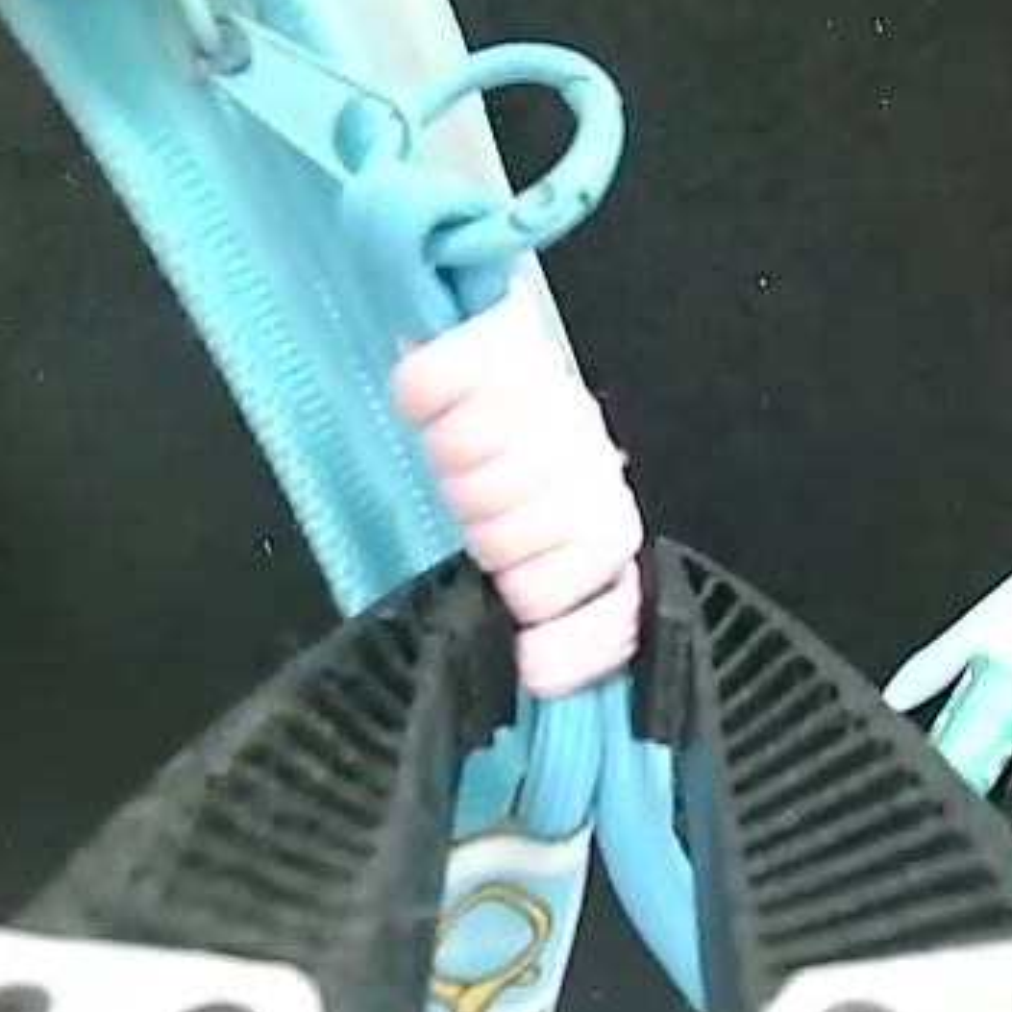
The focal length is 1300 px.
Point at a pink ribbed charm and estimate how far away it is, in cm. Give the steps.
Pixel: (523, 451)
Edge pixels: (462, 326), (616, 667)
Size in pixels = sqrt((616 - 462)^2 + (667 - 326)^2) = 374 px
Physical size: about 3.6 cm
Depth = focal length * physical size / size in pixels = 1300 * 3.6 / 374 = 12.5 cm
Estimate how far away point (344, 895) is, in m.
0.086
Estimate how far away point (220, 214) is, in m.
0.141
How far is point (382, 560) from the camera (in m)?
0.157
